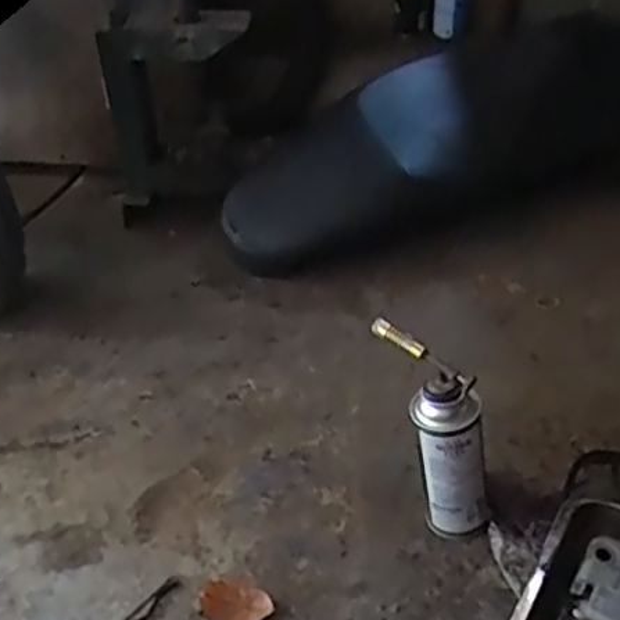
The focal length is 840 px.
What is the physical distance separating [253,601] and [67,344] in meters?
0.547

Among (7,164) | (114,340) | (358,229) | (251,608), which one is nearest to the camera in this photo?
(251,608)

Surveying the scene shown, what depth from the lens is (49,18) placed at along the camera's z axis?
1468mm

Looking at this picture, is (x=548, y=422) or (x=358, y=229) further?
(x=358, y=229)

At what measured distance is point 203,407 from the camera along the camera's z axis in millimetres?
1107

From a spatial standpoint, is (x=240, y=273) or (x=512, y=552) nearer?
(x=512, y=552)

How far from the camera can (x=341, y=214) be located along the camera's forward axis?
1.396 m

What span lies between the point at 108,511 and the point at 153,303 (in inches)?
15.90

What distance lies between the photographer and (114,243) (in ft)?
4.952

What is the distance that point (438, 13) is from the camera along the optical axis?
5.393 feet

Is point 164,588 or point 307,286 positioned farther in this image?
point 307,286

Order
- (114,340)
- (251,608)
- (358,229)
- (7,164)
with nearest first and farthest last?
(251,608)
(114,340)
(358,229)
(7,164)

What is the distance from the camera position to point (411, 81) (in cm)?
131.5

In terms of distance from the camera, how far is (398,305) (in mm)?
1235

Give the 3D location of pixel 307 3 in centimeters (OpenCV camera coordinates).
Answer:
(-0.5, -57.9, 156.8)

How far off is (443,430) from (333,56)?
3.370 feet

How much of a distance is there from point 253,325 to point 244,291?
81 millimetres

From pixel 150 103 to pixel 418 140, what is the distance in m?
0.448

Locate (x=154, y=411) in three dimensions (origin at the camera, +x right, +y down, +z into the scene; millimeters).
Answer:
(-202, 132, 1096)

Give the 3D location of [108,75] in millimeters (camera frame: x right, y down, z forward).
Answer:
(-327, -381, 1358)

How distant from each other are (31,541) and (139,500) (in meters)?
0.124

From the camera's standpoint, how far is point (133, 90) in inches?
53.64

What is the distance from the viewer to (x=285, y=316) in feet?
4.171
